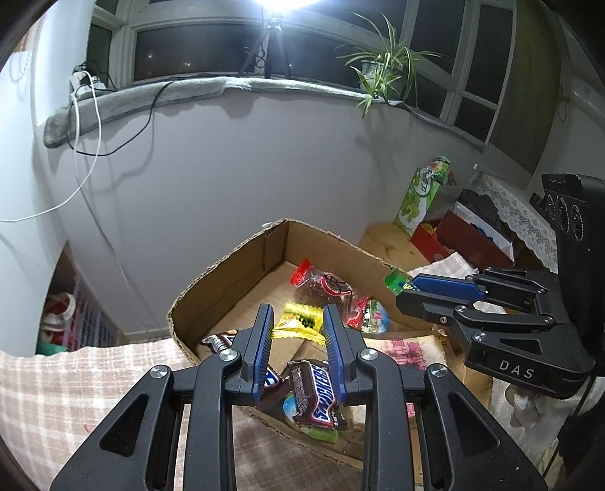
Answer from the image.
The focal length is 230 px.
camera depth of the spot at [155, 205] = 46.3 centimetres.
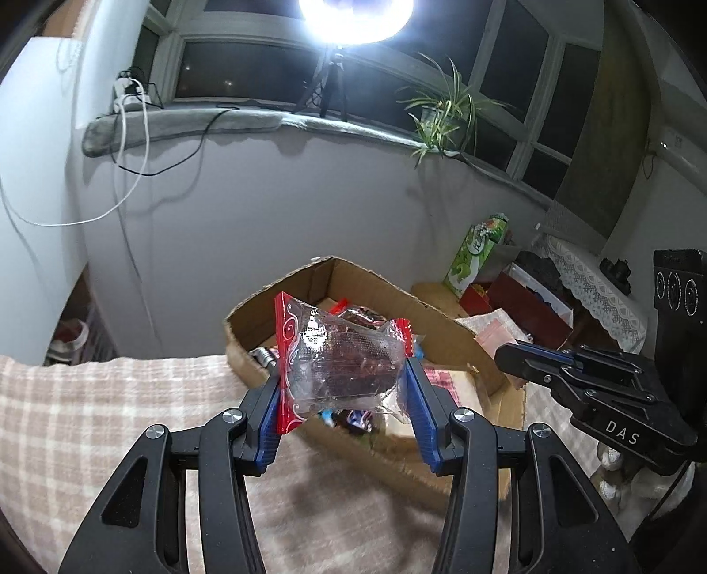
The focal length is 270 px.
camera depth of the spot at [487, 335] = 16.2 centimetres.
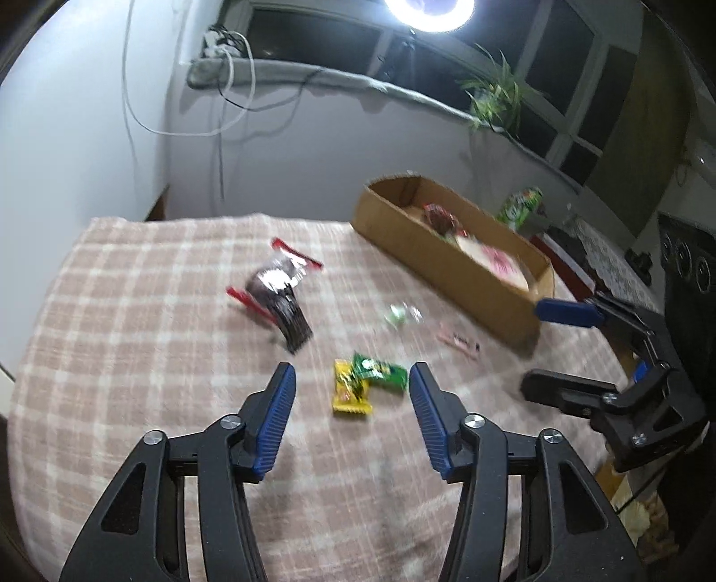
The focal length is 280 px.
camera depth of the spot at [540, 197] = 81.0 centimetres.
